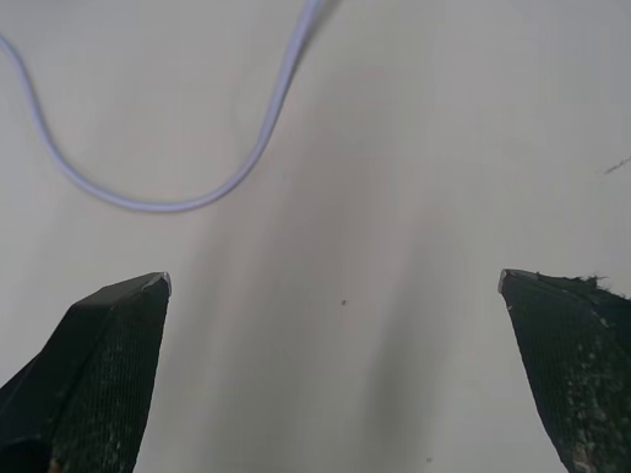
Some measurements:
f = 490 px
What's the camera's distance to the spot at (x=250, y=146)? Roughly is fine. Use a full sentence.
Measured from the camera, the spot at (x=250, y=146) is 21 centimetres away.
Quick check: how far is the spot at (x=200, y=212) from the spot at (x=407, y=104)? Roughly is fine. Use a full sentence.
A straight line from the spot at (x=200, y=212) to the spot at (x=407, y=104) would be 10 centimetres long.
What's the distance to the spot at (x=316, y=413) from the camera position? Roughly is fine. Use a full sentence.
The camera is separated from the spot at (x=316, y=413) by 17 centimetres.
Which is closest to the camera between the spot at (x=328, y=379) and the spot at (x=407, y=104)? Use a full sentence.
Of the spot at (x=407, y=104) and the spot at (x=328, y=379), the one nearer the lens is the spot at (x=328, y=379).
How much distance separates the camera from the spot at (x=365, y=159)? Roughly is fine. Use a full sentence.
Seen from the camera, the spot at (x=365, y=159) lies at a depth of 21 centimetres.
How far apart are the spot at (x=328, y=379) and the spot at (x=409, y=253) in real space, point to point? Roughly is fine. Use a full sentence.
As the crow flies, the spot at (x=328, y=379) to the spot at (x=409, y=253) is 6 centimetres.
